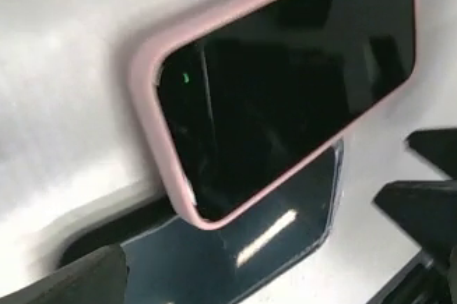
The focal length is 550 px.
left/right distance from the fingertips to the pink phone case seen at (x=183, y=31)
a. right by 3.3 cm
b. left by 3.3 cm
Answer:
b. left by 3.3 cm
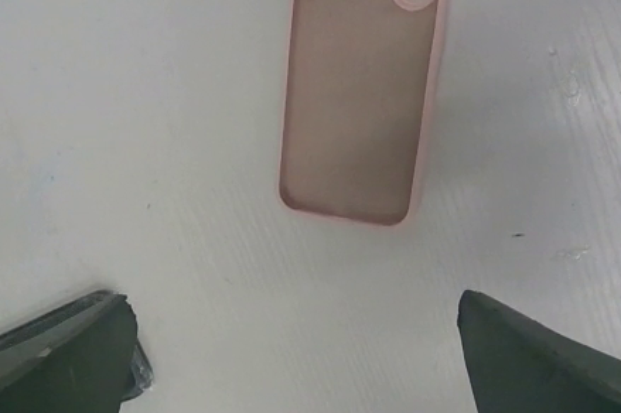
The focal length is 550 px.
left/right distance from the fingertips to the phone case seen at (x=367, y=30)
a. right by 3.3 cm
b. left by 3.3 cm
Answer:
a. right by 3.3 cm
